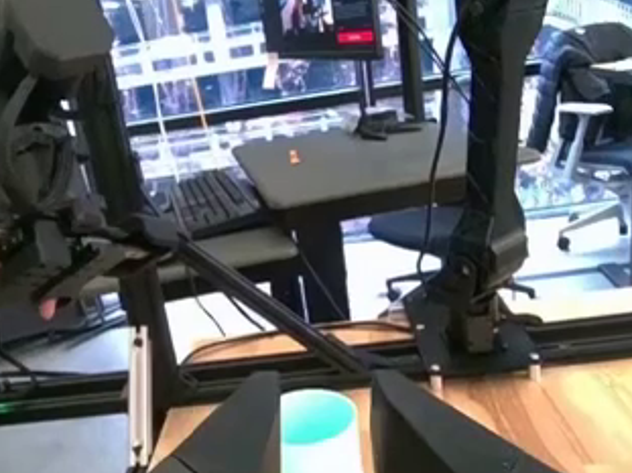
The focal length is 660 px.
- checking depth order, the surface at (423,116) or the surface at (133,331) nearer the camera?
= surface at (133,331)
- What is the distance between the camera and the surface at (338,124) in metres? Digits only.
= 1.676
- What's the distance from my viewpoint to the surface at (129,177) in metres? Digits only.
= 0.695
